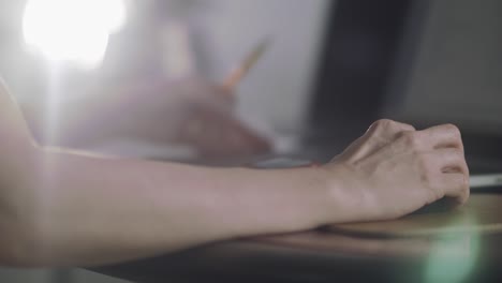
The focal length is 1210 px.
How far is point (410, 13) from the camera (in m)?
1.636
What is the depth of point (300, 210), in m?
0.763
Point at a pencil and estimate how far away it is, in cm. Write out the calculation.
Location: (246, 65)
Opposite edges: (225, 87), (268, 39)
Span in pixels = sqrt((268 - 225)^2 + (87 - 39)^2) = 64 px
True span ≈ 8.5 cm
Distance from the camera = focal length * true span / span in pixels = 1210 * 8.5 / 64 = 160.7 cm
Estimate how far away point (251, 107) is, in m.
1.971
